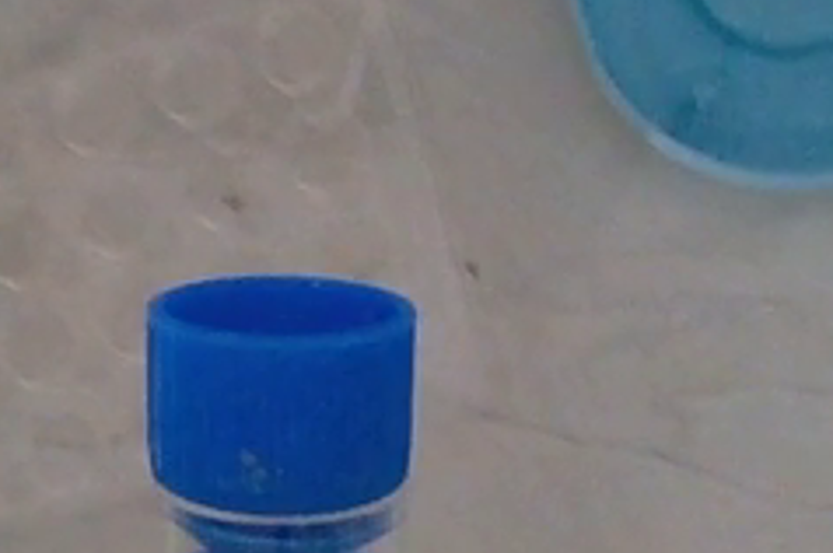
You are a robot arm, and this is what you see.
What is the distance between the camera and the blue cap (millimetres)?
73

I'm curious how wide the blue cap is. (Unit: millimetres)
15

